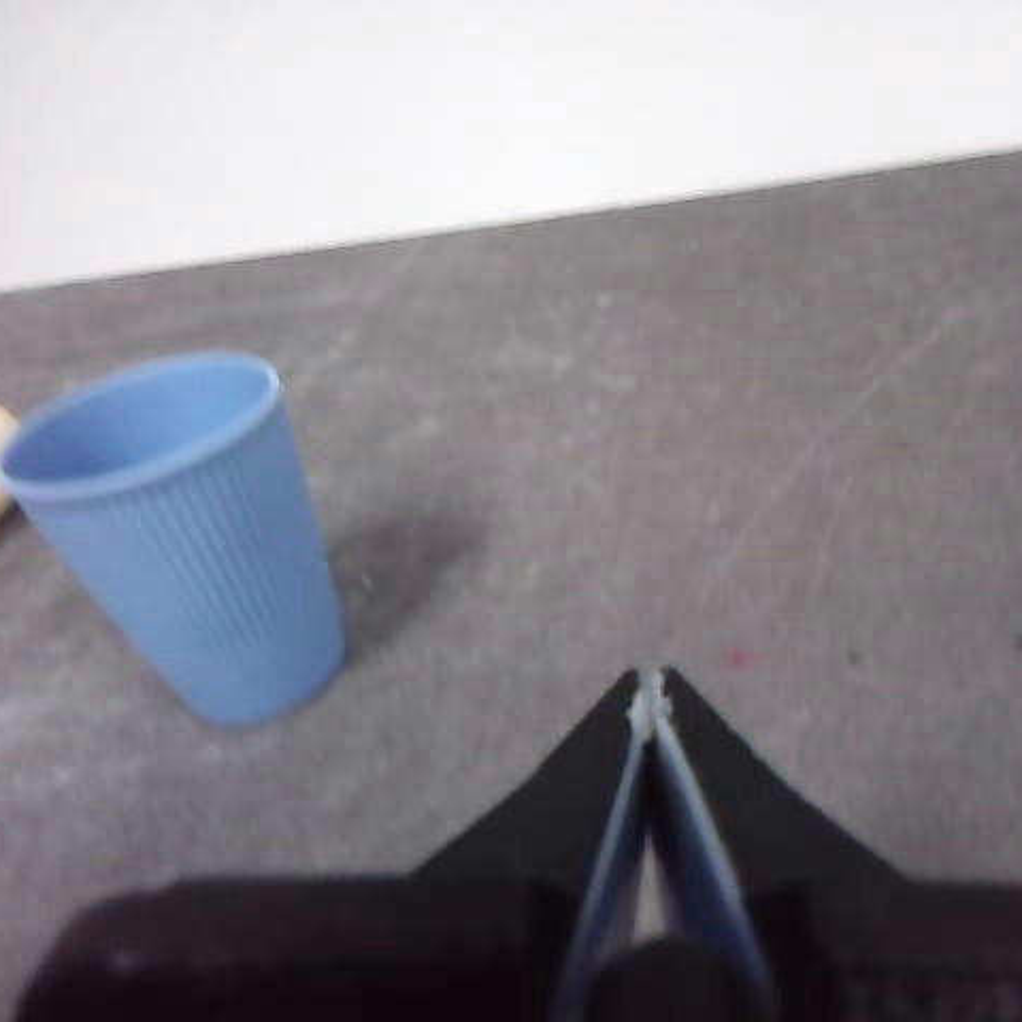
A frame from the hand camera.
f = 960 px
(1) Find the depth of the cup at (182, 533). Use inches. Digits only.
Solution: 10.1
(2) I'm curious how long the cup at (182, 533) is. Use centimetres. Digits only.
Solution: 11.8
